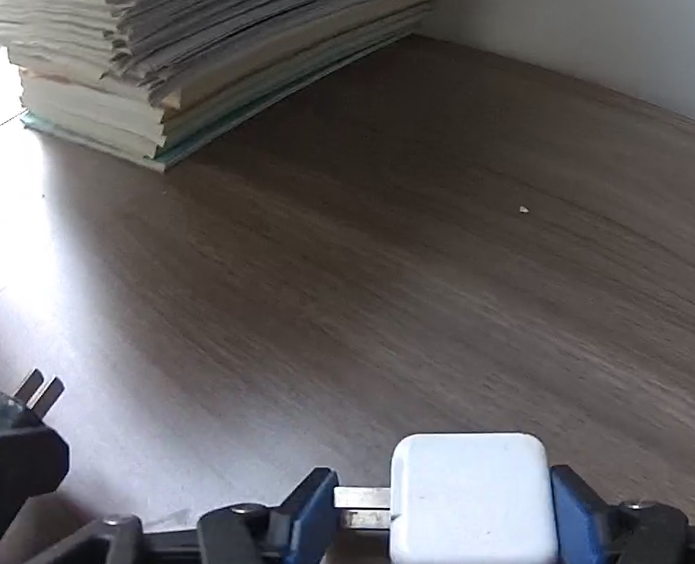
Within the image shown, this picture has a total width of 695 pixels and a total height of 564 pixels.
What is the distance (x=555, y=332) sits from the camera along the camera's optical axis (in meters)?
0.209

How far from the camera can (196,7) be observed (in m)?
0.288

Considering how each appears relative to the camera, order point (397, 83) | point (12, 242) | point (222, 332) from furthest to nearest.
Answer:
1. point (397, 83)
2. point (12, 242)
3. point (222, 332)

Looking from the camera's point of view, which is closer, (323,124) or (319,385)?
(319,385)

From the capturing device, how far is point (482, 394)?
0.626ft

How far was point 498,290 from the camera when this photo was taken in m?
0.229

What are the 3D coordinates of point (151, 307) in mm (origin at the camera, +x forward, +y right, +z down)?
(238, -82, 9)

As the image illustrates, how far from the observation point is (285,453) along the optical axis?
0.180 metres

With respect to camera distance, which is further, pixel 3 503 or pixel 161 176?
pixel 161 176

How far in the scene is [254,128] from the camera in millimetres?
355

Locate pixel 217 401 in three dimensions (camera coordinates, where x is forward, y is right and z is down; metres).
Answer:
(0.198, -0.046, 0.041)

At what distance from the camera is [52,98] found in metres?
0.373

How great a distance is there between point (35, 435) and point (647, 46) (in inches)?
16.80

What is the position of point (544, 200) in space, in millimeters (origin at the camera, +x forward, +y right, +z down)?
(275, 95, -41)

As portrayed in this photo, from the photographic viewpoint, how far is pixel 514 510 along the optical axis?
0.380ft

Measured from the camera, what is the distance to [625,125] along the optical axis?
0.339 meters

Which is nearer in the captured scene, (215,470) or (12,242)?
(215,470)

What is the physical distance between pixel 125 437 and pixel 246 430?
45 mm

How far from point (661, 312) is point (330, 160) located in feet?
0.614

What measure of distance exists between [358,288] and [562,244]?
3.67 inches

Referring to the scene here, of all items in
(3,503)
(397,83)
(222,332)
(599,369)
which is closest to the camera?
(3,503)

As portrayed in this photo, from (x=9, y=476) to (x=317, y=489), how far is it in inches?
3.36

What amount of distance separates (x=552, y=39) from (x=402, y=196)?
0.782 feet
